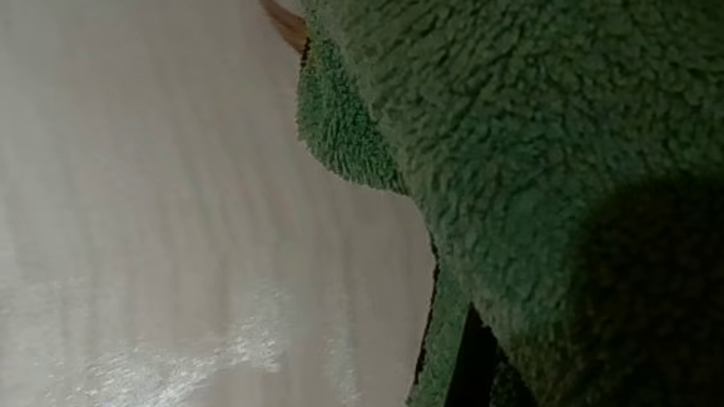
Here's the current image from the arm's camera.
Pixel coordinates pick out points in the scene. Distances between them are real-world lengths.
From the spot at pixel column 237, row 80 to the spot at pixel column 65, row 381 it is 4.7 in.
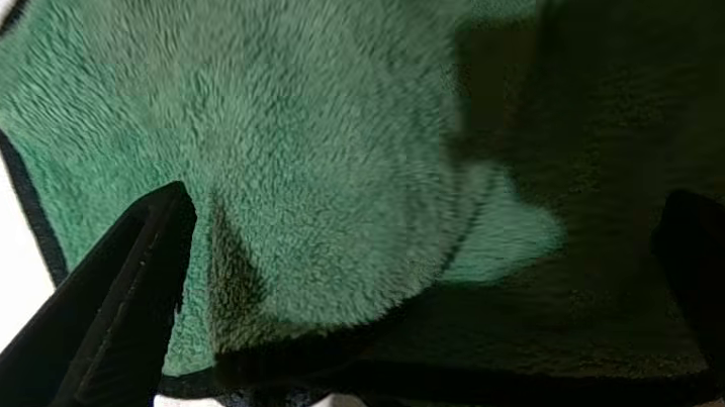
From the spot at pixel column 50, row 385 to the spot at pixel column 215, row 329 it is 2.3 in.
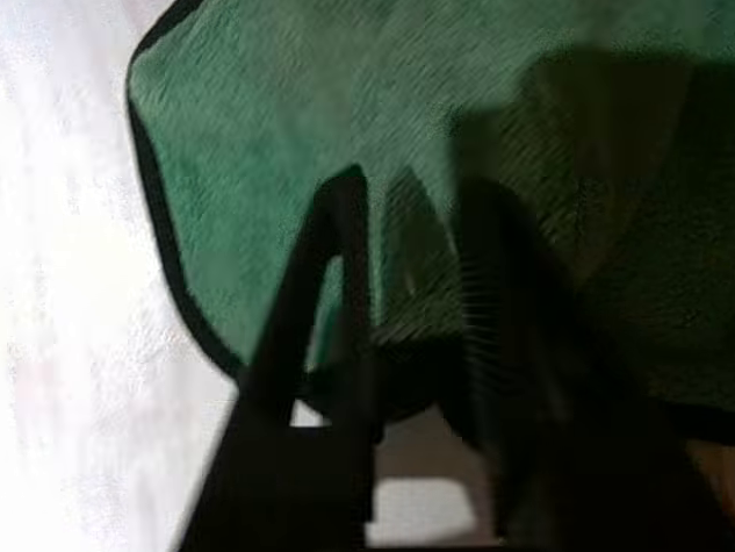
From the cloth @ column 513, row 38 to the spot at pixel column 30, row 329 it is 6.2 in.
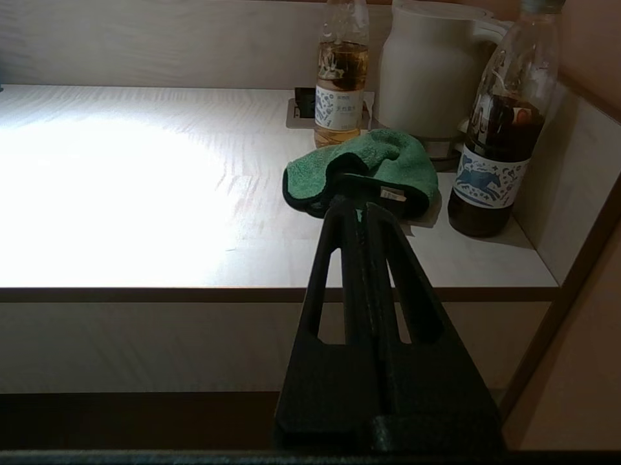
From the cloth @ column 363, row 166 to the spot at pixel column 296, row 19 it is 15.1 in.
